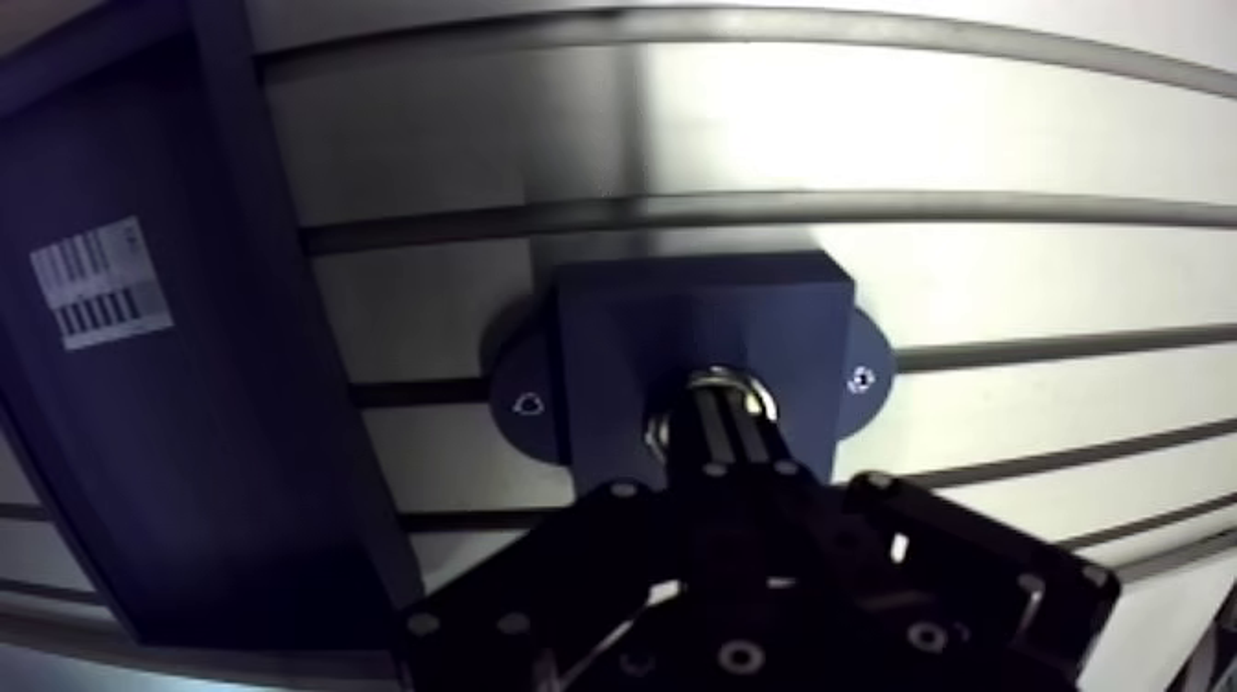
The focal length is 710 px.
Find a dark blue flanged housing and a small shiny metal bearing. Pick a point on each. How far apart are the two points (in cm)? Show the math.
Dark blue flanged housing: at (615, 341), depth ≈ 17.5 cm
Small shiny metal bearing: at (729, 383), depth ≈ 17.5 cm
Difference across the image ≈ 3.1 cm
Depth difference = 17.5 − 17.5 = 0.0 cm
Distance = √(difference across the image² + depth difference²) = √(3.1² + 0.0²) = 3.1 cm
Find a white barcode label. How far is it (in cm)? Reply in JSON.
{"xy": [104, 278], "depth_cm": 17.8}
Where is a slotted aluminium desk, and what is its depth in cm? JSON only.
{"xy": [737, 146], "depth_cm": 17.6}
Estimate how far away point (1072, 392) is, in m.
0.21
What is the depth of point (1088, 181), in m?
0.18
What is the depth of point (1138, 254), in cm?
19.0
